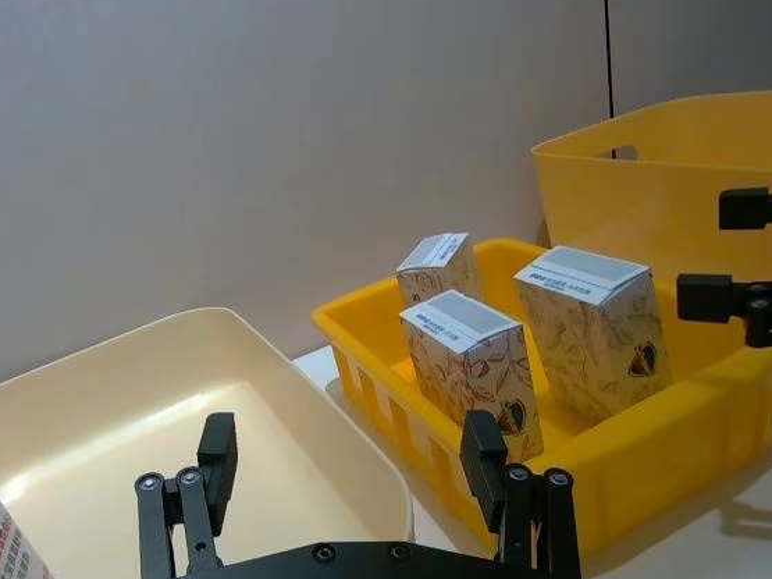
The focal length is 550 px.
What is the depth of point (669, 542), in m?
0.251
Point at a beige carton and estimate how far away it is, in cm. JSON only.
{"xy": [590, 304], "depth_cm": 26.3}
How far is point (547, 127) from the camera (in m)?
0.544
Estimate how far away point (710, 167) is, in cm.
34.1
